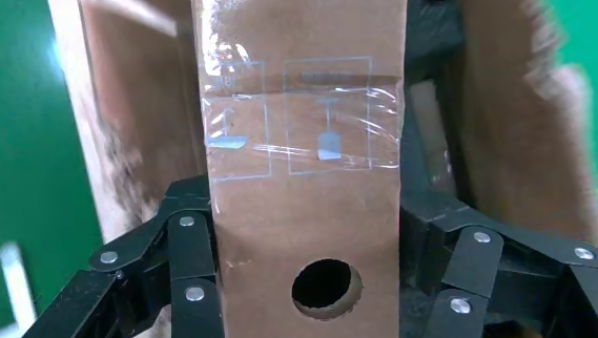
From this vantage point, how far off is point <592, 109>?
=> Roughly 18.1 inches.
Looking at this photo, what's the depth of point <16, 197>?
=> Roughly 21.9 inches.
please estimate depth for point <84, 246>
=> Roughly 21.7 inches.
Point <12, 301> — depth?
=> Roughly 22.5 inches.
Please tell me the depth of point <596, 45> as seen from the camera.
=> Roughly 17.9 inches.
What distance separates point <45, 124> from the camera?
=> Roughly 21.2 inches.
How far is point <7, 91> from me, looking through this camera?
=> Roughly 21.3 inches.
